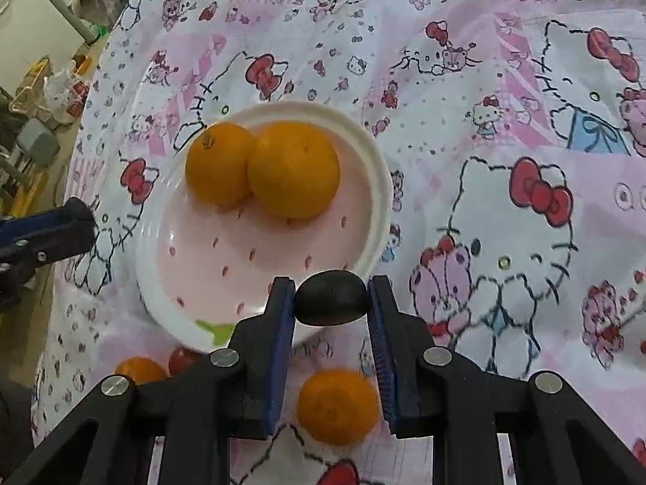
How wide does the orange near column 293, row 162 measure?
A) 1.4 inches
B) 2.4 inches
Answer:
B
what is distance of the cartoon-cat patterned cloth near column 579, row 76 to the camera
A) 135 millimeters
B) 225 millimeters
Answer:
B
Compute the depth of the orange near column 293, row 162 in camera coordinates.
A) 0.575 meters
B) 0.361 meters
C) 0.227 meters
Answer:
C
